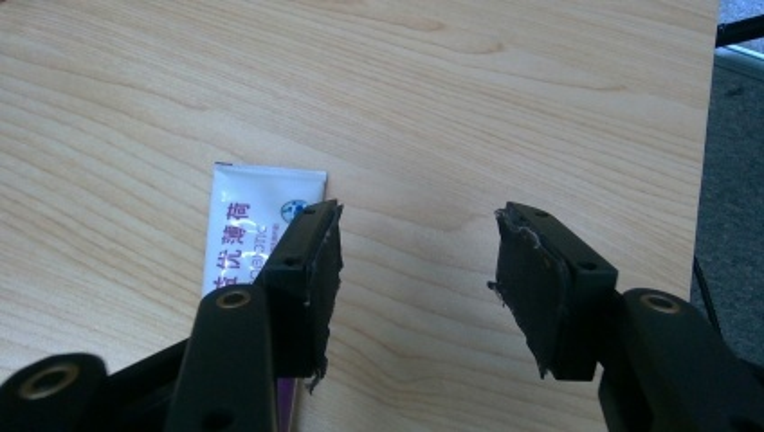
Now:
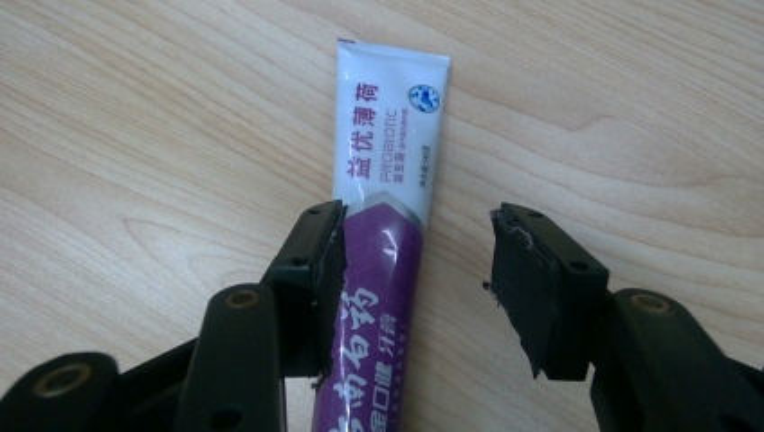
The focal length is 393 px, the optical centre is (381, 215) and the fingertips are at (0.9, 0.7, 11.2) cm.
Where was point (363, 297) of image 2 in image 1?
out of view
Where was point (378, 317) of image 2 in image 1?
out of view
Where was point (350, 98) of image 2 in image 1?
[221, 217]
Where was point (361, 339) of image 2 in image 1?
out of view
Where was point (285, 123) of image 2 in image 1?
[163, 245]
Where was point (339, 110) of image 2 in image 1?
[210, 228]
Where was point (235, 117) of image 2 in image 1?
[110, 243]
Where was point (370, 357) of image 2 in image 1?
out of view
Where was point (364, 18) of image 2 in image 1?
[246, 142]
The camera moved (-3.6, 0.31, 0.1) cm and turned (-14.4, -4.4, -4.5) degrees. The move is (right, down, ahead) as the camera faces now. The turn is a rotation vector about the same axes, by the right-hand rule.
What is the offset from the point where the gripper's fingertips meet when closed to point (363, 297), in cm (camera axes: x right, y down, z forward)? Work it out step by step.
In image 1: out of view, so can't triangulate
Estimated depth ≈ 12.8 cm
Right of the camera = (x - centre x) * depth / focal length = (363 - 381) * 12.8 / 393 = -0.6 cm
Down from the camera = (y - centre y) * depth / focal length = (297 - 215) * 12.8 / 393 = 2.7 cm
Offset = (right, down, depth) - fingertips = (-0.6, 2.7, 12.8) - (0.9, 0.7, 11.2) = (-1.5, 2.0, 1.6) cm
If I closed now, would that point be between the fingertips? no
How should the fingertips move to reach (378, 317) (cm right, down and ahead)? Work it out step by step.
In image 1: out of view, so can't triangulate
Estimated depth ≈ 12.7 cm
Right of the camera = (x - centre x) * depth / focal length = (378 - 381) * 12.7 / 393 = -0.1 cm
Down from the camera = (y - centre y) * depth / focal length = (317 - 215) * 12.7 / 393 = 3.3 cm
Offset = (right, down, depth) - fingertips = (-0.1, 3.3, 12.7) - (0.9, 0.7, 11.2) = (-1.0, 2.6, 1.5) cm
If I closed now, would that point be between the fingertips? no
